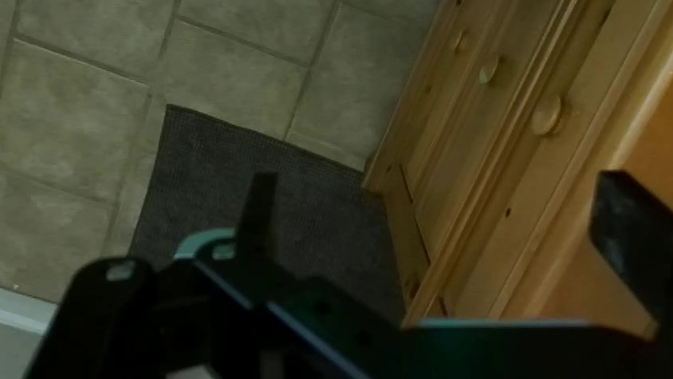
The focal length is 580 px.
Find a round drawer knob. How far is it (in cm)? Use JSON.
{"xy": [546, 116], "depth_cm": 56.7}
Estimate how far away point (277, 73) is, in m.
1.230
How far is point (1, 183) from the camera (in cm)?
132.1
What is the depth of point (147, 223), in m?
1.315
